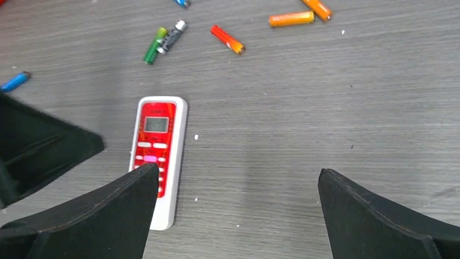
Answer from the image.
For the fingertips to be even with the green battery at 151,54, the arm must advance twenty centimetres.
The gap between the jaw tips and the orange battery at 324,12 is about twenty centimetres.
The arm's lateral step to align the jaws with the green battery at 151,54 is ten centimetres left.
